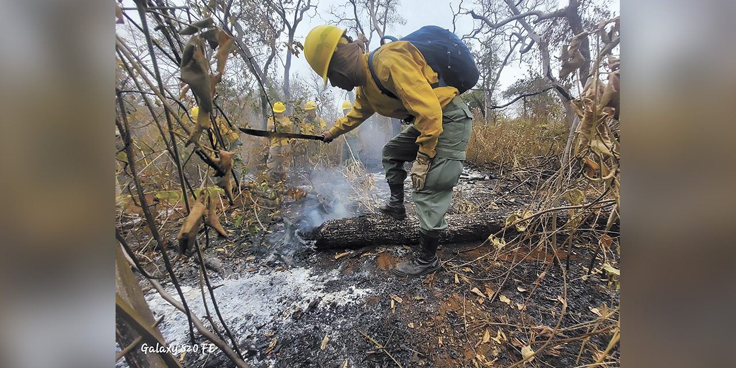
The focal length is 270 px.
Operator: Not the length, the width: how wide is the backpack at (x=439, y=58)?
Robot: ~0.35m
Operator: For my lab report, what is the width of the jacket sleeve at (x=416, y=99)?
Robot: ~0.17m
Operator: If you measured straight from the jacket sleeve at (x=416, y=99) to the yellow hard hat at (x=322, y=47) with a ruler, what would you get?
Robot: ~0.60m
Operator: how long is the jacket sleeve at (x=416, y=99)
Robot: ~0.54m
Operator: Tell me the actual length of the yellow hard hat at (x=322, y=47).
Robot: ~0.26m
